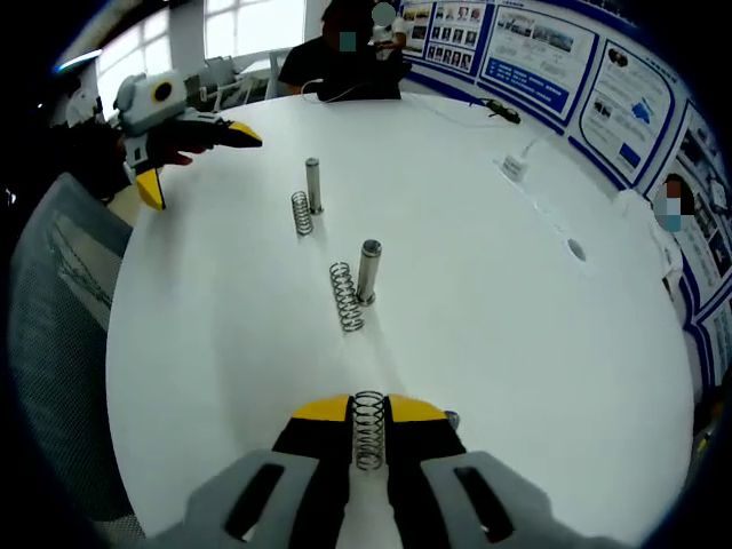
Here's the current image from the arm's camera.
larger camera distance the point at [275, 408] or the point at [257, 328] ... the point at [257, 328]
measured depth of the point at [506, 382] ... 15.3 cm
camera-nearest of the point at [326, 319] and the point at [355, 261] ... the point at [326, 319]
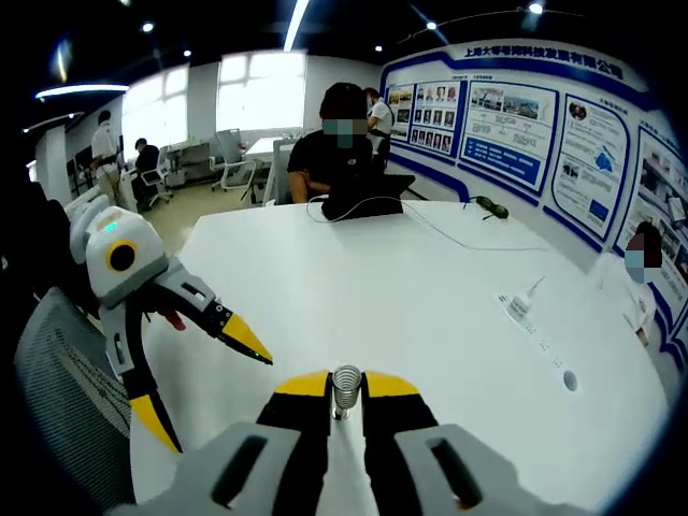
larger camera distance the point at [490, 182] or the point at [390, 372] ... the point at [490, 182]
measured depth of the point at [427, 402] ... 19.9 cm
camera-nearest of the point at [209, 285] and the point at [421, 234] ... the point at [209, 285]
